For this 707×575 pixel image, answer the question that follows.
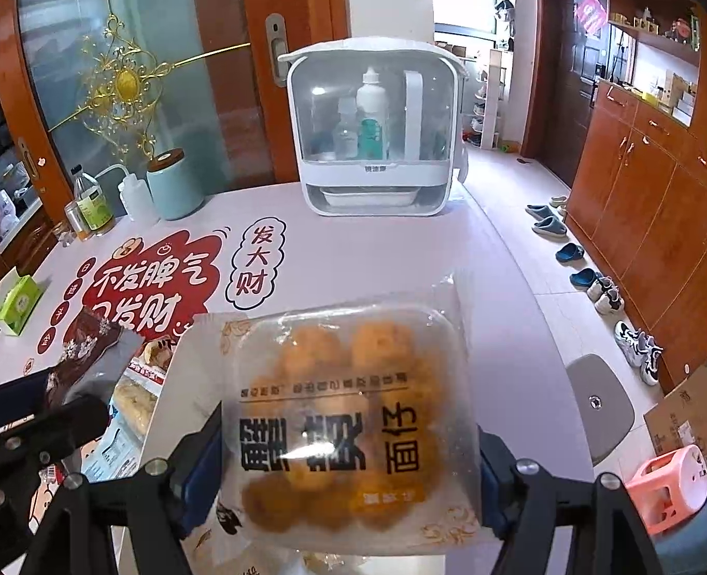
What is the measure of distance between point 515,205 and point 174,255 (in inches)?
80.90

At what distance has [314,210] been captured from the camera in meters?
0.534

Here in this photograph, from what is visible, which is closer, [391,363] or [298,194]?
[391,363]

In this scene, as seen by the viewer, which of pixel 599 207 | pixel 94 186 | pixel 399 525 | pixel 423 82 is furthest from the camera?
pixel 599 207

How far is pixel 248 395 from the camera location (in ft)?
0.302

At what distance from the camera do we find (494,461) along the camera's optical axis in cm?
7.2

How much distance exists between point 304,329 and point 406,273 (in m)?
0.350

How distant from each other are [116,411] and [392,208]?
0.512 meters

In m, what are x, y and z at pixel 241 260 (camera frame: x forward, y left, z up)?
(0.476, 0.175, 0.044)

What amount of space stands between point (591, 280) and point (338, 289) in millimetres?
1595

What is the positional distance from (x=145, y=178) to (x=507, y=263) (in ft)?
2.367

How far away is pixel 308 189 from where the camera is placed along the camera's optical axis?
0.502 meters

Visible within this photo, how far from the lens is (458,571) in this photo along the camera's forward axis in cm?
18.0

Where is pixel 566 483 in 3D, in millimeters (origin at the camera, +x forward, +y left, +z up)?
(59, -59, -51)

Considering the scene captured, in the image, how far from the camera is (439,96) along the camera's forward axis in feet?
1.261

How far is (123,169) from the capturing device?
0.565 meters

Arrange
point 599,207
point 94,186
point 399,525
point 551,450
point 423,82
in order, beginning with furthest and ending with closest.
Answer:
point 599,207
point 94,186
point 423,82
point 551,450
point 399,525

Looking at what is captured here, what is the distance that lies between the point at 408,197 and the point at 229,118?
42.3 centimetres

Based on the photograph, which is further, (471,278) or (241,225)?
(241,225)

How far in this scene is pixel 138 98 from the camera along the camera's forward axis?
0.480m

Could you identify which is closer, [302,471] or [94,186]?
[302,471]

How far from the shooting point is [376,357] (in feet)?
0.291

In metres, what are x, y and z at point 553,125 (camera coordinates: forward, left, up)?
(2.181, -1.815, 1.515)
